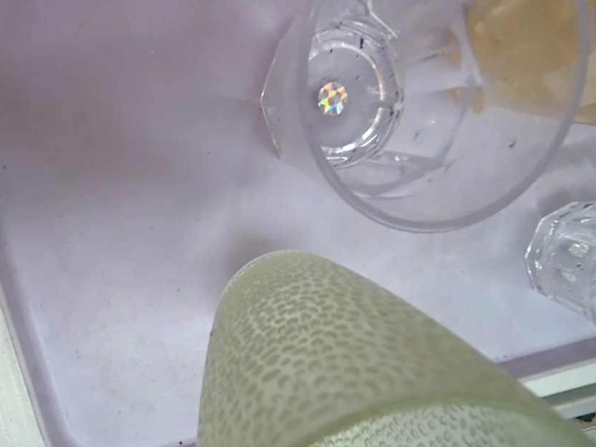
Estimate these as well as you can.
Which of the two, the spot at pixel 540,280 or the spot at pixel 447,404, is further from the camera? Of the spot at pixel 540,280 and the spot at pixel 447,404, the one with the larger depth is the spot at pixel 540,280.
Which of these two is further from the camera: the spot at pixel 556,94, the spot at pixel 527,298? Of the spot at pixel 556,94 and the spot at pixel 527,298, the one sitting further away is the spot at pixel 527,298.
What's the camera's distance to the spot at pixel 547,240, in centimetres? The spot at pixel 547,240 is at a depth of 27 centimeters.
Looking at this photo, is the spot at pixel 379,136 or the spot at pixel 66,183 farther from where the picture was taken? Between the spot at pixel 66,183 and the spot at pixel 379,136, the one that lies farther from the camera is the spot at pixel 379,136.
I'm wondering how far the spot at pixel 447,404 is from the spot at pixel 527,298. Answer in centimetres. The real-world distance between the spot at pixel 527,298 and the spot at pixel 447,404 is approximately 22 centimeters.
